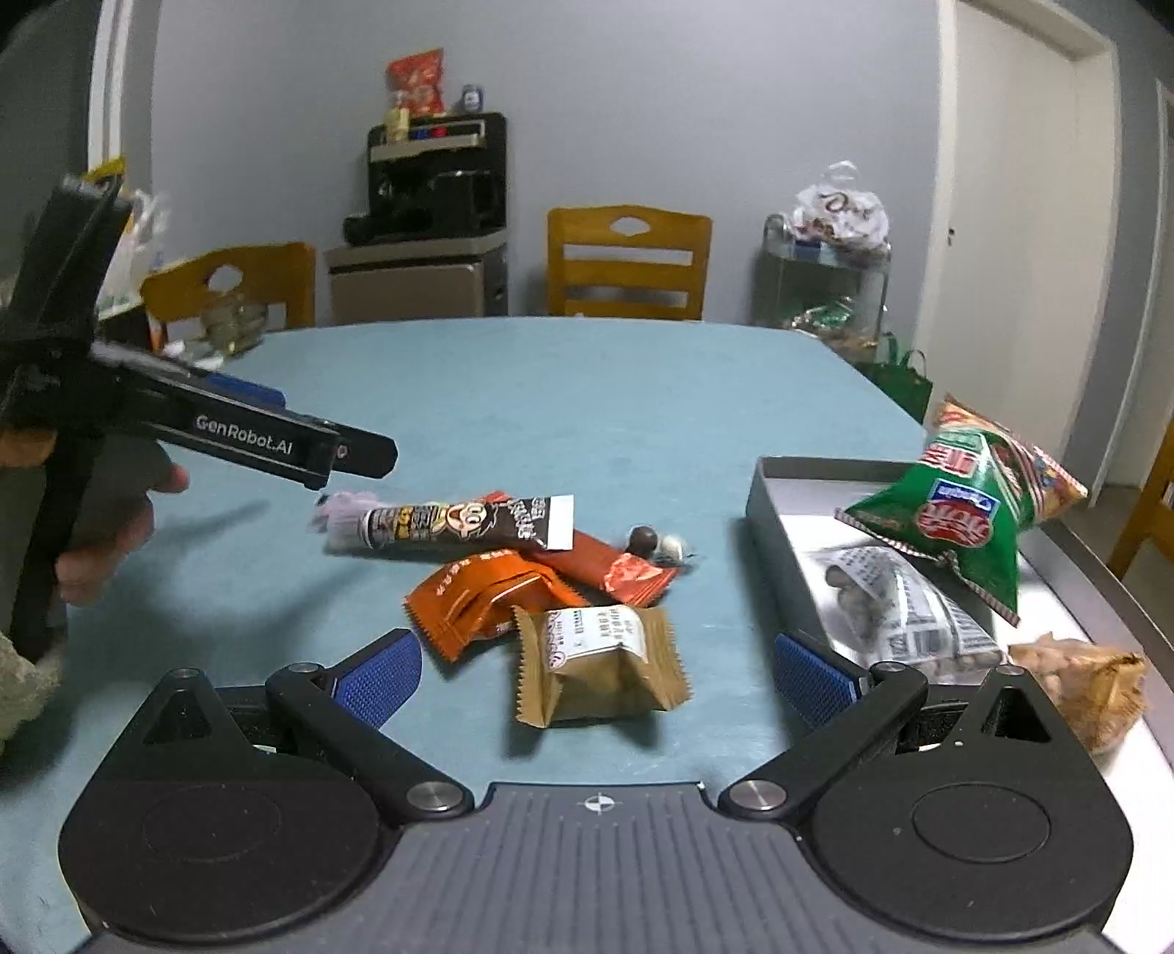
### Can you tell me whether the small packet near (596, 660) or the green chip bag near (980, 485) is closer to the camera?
The small packet.

